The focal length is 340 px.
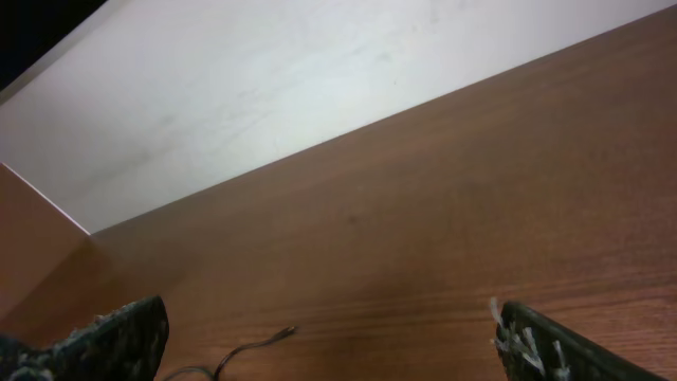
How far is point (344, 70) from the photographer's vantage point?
0.577m

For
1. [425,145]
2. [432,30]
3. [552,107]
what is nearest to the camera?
[552,107]

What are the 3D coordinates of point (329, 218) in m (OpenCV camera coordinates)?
(-0.008, 0.037, 0.444)

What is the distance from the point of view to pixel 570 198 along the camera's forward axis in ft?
0.951

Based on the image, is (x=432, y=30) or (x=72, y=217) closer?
(x=432, y=30)

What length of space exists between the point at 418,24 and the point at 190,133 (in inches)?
19.20

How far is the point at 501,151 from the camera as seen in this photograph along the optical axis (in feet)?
1.259

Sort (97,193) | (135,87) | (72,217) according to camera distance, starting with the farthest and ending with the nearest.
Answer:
(72,217) → (97,193) → (135,87)

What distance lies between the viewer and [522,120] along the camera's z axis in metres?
0.412

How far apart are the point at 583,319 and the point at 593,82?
12.49 inches

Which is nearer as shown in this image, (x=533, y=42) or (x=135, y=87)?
(x=533, y=42)

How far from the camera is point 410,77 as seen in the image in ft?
1.853

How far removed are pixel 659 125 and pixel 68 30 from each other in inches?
34.45

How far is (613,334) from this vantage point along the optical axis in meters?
0.201

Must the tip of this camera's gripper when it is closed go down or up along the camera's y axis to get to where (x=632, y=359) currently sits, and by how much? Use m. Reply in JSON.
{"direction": "down", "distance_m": 0.059}

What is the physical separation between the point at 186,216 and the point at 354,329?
536 mm

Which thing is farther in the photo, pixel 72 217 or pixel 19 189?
pixel 72 217

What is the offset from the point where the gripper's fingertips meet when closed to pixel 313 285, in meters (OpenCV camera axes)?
(-0.023, 0.065, 0.265)

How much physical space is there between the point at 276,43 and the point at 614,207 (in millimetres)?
509

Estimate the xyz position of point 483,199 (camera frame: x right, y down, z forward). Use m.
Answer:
(0.147, 0.009, 0.338)

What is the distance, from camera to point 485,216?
320mm

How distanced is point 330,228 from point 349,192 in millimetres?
68

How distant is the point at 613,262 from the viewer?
0.232 metres

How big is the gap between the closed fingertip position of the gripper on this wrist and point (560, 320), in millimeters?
199

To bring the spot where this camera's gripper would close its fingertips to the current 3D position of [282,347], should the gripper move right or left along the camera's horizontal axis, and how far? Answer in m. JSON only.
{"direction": "left", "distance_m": 0.048}

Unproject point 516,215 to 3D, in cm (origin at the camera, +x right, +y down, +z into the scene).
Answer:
(16.1, 2.3, 30.4)

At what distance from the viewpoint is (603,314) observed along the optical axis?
211 millimetres
